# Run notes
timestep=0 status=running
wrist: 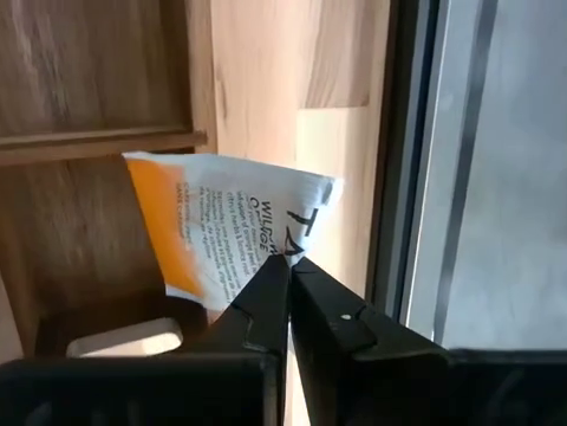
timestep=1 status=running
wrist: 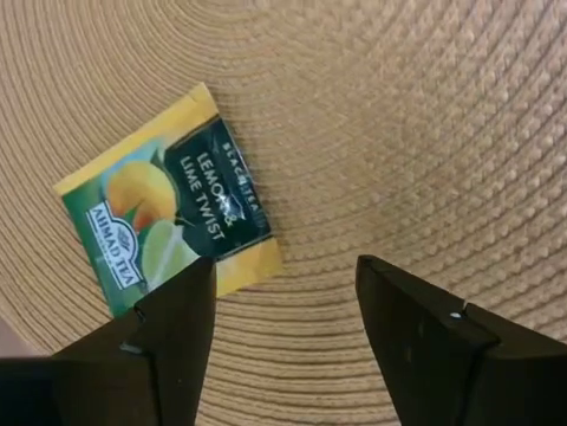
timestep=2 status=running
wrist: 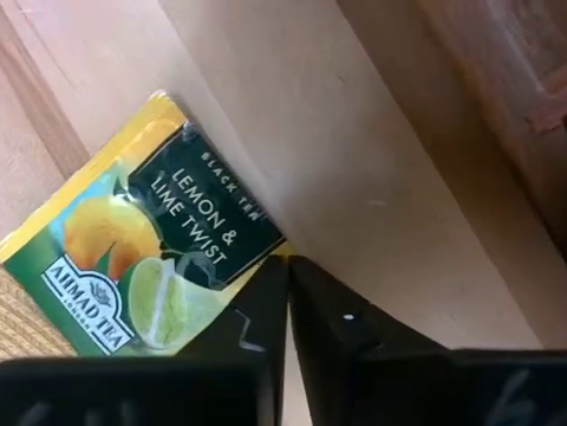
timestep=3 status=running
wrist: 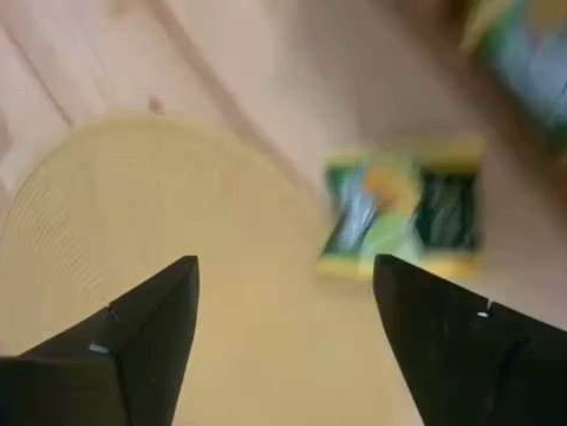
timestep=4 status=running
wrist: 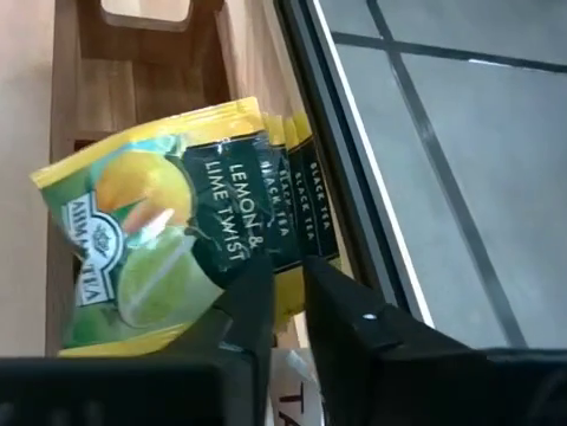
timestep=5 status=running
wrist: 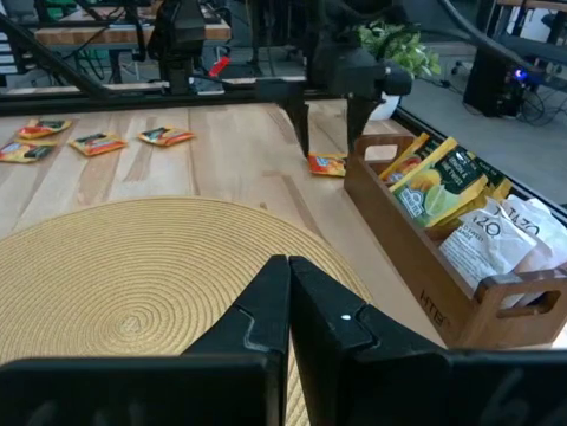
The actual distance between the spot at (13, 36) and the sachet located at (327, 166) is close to 55cm.
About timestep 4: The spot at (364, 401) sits 6cm from the camera.
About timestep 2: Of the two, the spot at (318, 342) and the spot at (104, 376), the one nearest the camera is the spot at (104, 376).
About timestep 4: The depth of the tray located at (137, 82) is 21cm.
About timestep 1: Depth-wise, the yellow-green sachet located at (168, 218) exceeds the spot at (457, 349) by 7cm.
